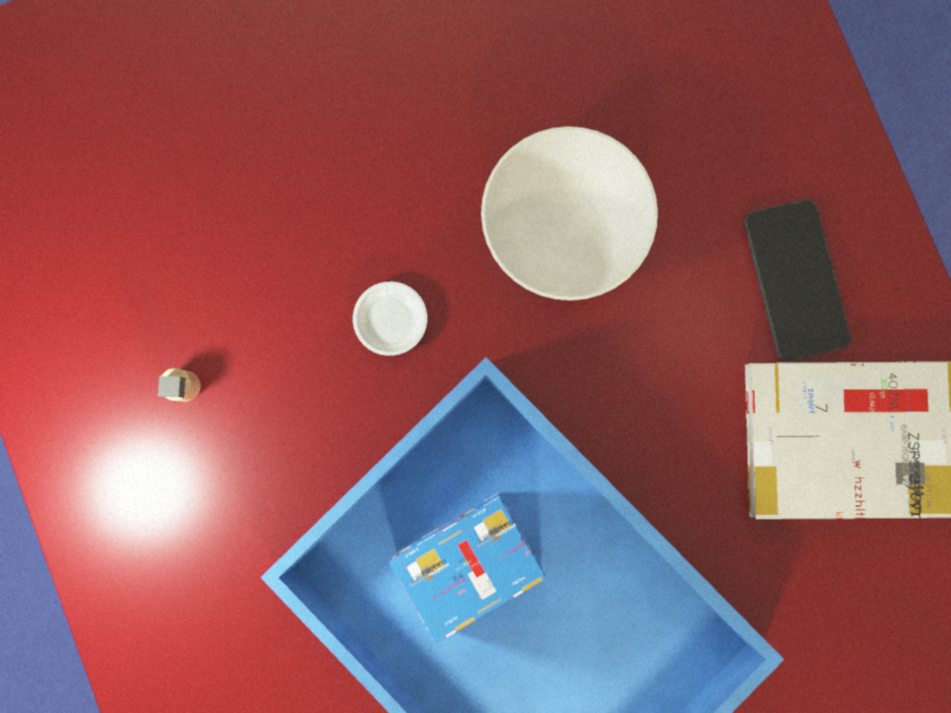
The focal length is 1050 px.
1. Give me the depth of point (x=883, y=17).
184.6 cm
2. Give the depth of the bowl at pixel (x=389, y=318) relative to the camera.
108.8 cm
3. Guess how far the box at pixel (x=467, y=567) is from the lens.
98.2 cm
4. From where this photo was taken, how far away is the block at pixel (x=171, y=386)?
103.3 cm
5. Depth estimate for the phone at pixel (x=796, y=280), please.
108.3 cm
